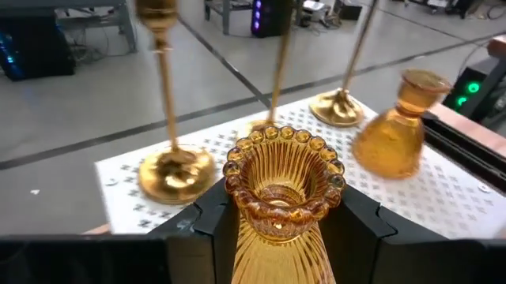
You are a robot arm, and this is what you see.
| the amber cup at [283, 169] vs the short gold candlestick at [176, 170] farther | The short gold candlestick. |
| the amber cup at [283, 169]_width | 0.037 meters. |
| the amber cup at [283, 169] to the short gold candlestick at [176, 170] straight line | 0.139 meters. |
